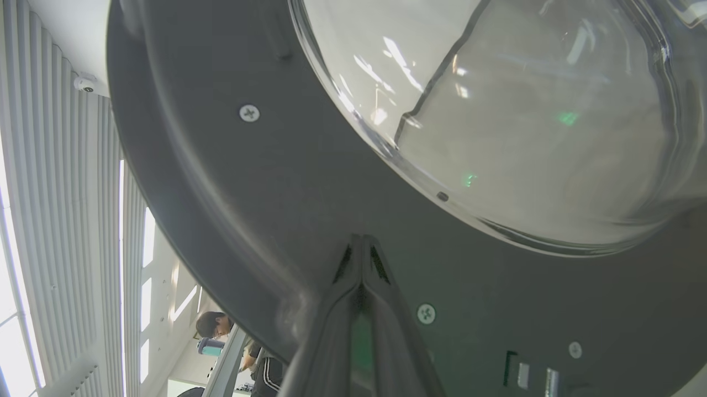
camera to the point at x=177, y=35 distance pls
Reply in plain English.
Along the camera's viewing axis, the point at x=177, y=35 is 0.112 m out.

